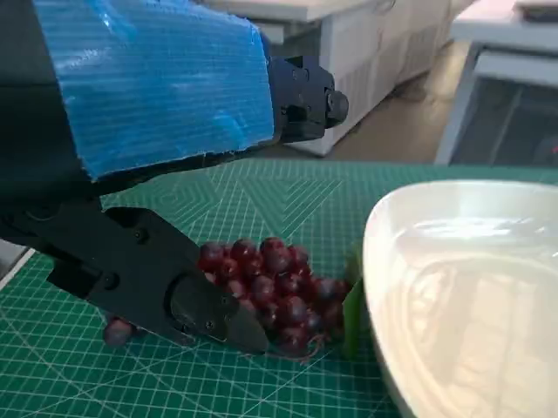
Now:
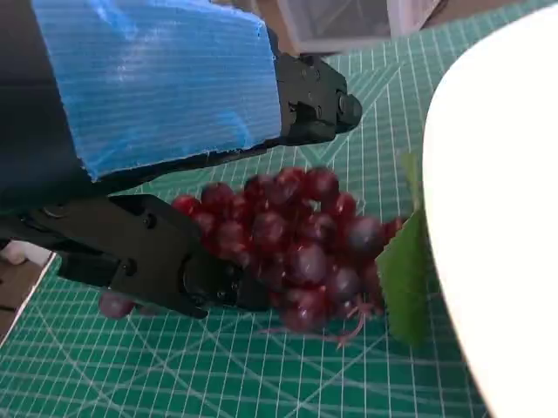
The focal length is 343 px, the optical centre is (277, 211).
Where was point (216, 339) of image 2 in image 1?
[195, 352]
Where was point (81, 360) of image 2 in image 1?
[55, 361]
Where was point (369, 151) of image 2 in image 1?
[316, 237]
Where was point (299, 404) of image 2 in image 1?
[261, 400]
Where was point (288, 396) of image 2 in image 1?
[252, 395]
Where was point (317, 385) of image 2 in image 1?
[275, 388]
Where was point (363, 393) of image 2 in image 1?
[306, 393]
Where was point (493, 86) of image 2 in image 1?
[399, 217]
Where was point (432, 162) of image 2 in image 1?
[368, 253]
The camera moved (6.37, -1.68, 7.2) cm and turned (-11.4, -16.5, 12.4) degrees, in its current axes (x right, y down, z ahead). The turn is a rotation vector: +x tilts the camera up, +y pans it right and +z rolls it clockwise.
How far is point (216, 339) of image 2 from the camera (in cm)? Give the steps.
Same point in image 1: (195, 352)
Lens distortion: small
Corrected for the turn = (195, 352) rotated by (11.4, 16.5, -12.4) degrees = (319, 279)
Parallax in x = 319 - 216 = 103 px
Pixels from centre = 319 - 277 = 42 px
Depth = (focal length × move right - pixels from centre × move ahead) / parallax = (343 × 6.37 - 42 × 7.2) / 103 = (2184.91 - 302.4) / 103 = 1882.51 / 103 = 18.3 cm
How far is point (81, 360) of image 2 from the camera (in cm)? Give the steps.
Same point in image 1: (55, 361)
Lens distortion: small
Corrected for the turn = (55, 361) rotated by (11.4, 16.5, -12.4) degrees = (208, 300)
Parallax in x = 208 - 81 = 127 px
Pixels from centre = 208 - 277 = -69 px
Depth = (focal length × move right - pixels from centre × move ahead) / parallax = (343 × 6.37 - (-69) × 7.2) / 127 = (2184.91 - (-496.8)) / 127 = 2681.71 / 127 = 21.1 cm
